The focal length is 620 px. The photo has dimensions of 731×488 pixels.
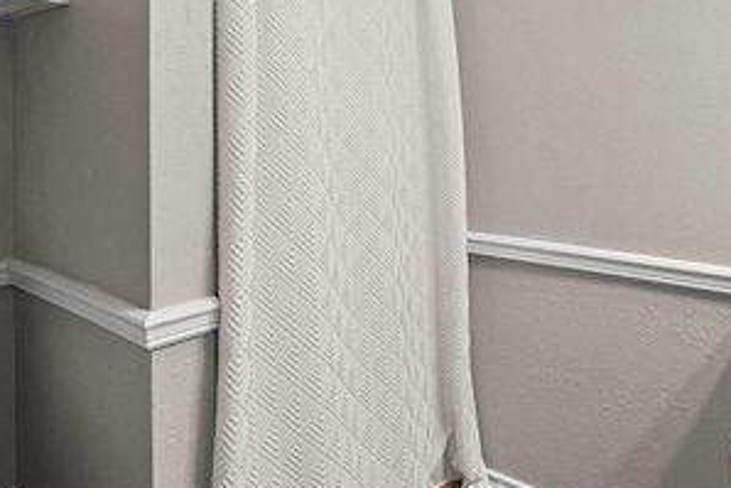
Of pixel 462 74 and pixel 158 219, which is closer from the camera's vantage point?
pixel 158 219

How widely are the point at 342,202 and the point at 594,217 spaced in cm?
71

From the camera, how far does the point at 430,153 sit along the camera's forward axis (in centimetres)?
182

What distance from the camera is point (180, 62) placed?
1.15m

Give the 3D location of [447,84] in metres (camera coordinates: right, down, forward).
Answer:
(0.24, -0.47, 1.76)

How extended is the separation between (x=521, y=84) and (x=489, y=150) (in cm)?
22

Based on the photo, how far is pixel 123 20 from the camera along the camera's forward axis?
117cm

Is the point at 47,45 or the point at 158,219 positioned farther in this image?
the point at 47,45

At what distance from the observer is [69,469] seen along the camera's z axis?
145 cm

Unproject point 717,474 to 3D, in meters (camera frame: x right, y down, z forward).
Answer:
(0.89, 0.58, 1.52)

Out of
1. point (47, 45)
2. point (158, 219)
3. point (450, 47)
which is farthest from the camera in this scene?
point (450, 47)

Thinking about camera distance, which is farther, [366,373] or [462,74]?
[462,74]

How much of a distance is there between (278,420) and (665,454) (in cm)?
102

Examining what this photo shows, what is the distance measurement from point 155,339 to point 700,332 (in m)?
1.27

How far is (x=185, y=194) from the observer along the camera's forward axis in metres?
1.19

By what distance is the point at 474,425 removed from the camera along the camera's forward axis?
192 centimetres

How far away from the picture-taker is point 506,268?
6.12ft

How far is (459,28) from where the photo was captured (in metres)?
1.88

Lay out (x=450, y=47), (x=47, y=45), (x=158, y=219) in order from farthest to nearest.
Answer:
(x=450, y=47) → (x=47, y=45) → (x=158, y=219)

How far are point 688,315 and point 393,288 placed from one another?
756 millimetres

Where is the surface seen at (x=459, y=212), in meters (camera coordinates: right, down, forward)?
(0.29, -0.10, 1.82)

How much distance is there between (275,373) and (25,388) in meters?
0.73

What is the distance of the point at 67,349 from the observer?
4.70ft
